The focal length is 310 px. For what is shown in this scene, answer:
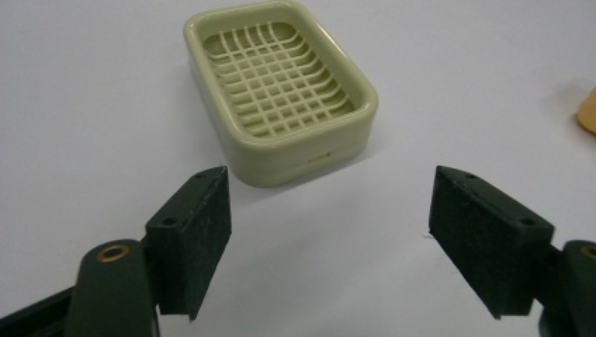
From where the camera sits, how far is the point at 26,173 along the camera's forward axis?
16.0cm

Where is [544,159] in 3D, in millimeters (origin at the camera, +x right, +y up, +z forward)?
(155, 6, 190)

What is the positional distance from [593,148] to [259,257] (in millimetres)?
225

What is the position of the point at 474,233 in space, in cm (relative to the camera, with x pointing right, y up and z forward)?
(4.6, -1.7, 7.9)

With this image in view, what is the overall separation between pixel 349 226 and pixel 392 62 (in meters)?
0.143

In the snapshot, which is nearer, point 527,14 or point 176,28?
point 176,28

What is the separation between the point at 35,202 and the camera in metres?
0.151

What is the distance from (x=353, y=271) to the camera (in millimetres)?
143

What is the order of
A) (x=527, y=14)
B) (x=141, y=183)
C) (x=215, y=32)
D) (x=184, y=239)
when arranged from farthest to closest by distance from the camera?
1. (x=527, y=14)
2. (x=215, y=32)
3. (x=141, y=183)
4. (x=184, y=239)

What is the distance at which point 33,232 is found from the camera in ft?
0.469

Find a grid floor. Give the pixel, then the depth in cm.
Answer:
(279,91), 18.6 cm

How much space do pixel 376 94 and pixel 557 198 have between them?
0.400 ft

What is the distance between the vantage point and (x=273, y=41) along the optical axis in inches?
8.47

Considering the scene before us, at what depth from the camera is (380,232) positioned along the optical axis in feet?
0.510

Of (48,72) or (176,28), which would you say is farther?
(176,28)

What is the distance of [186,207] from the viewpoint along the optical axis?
0.074 meters

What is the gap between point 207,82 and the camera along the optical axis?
164mm

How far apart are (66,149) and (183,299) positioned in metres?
0.151
